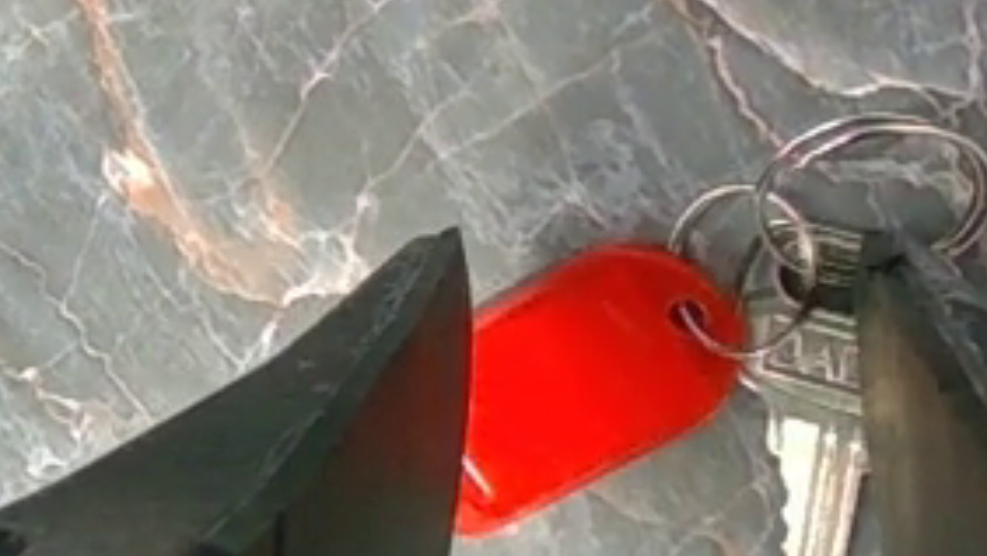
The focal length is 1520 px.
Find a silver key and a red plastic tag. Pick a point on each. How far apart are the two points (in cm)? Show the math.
Silver key: pixel (803, 379), depth ≈ 15.9 cm
Red plastic tag: pixel (596, 379), depth ≈ 15.8 cm
Offset across the image ≈ 2.2 cm
Depth offset = 15.9 - 15.8 = 0.1 cm
Distance = √(offset across the image² + depth offset²) = √(2.2² + 0.1²) = 2.2 cm
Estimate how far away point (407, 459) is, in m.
0.12
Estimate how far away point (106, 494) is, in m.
0.09
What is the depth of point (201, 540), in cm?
7.6
